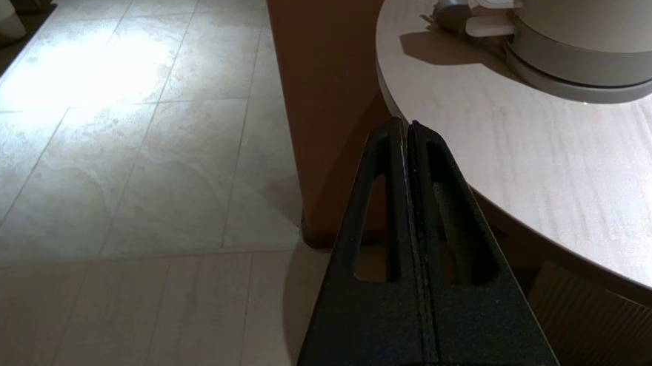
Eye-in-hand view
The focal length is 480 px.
Query: Guess how far the spot at pixel <243, 217> is from the lens.
Result: It's 135.1 cm away.
Query: What's the camera's distance to the spot at pixel <551, 132>?
Result: I'd say 36.4 cm.
Query: Of the spot at pixel <225, 5> and the spot at pixel <350, 43>, which sits deeper in the scene?
Result: the spot at pixel <225, 5>
Query: Does the spot at pixel <139, 310> sit beyond the 55 cm mark from the camera? True or false?
Result: true
Query: Which of the spot at pixel <135, 51> and the spot at pixel <357, 86> is at the greater distance from the camera?
Result: I'd go with the spot at pixel <135, 51>.
